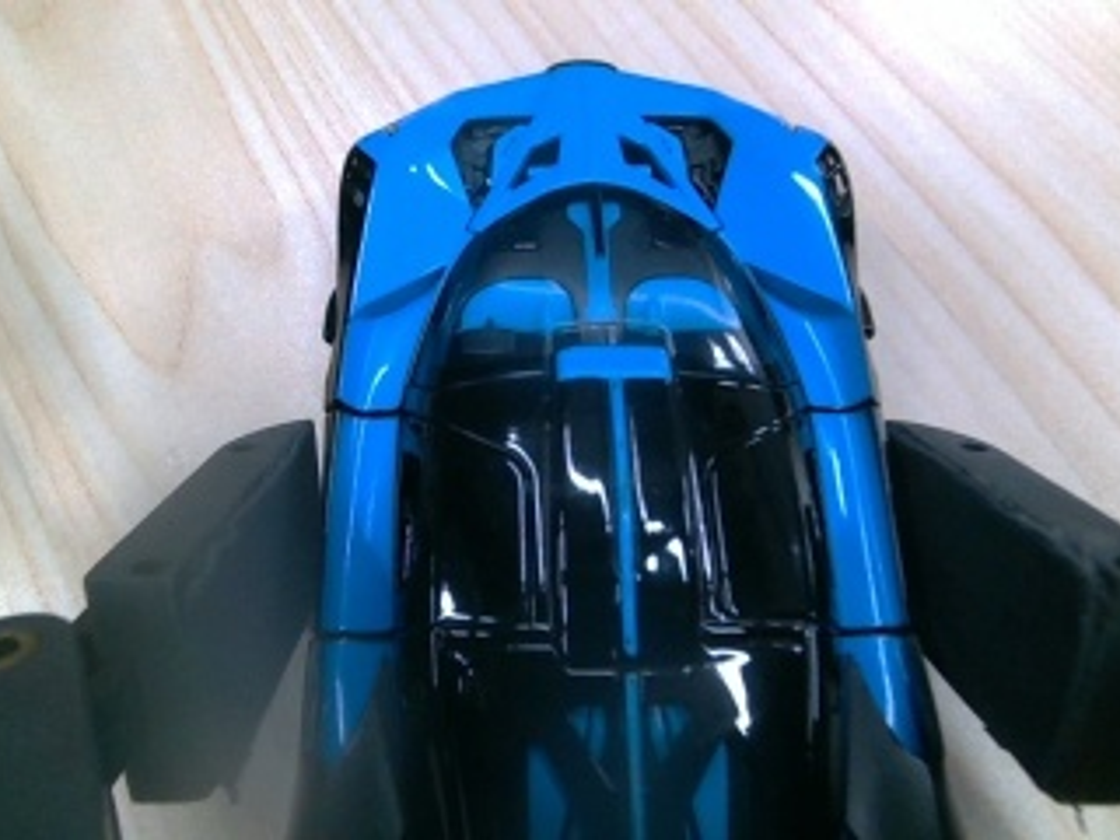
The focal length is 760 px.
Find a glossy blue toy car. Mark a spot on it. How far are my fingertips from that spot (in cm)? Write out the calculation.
Where the fingertips would meet: at (590, 463), depth ~ 11.2 cm
Glossy blue toy car: at (621, 666), depth ~ 7.0 cm
Forward = object depth - fingertip depth = 7.0 - 11.2 = -4.2 cm
Right of the fingertips ~ -0.1 cm
Down from the fingertips ~ 1.6 cm
Straight-line distance = sqrt(forward**2 + right**2 + down**2) = sqrt((-4.2)**2 + (-0.1)**2 + 1.6**2) = 4.5 cm
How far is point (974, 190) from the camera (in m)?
0.127
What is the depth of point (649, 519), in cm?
7.3
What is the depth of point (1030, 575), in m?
0.066
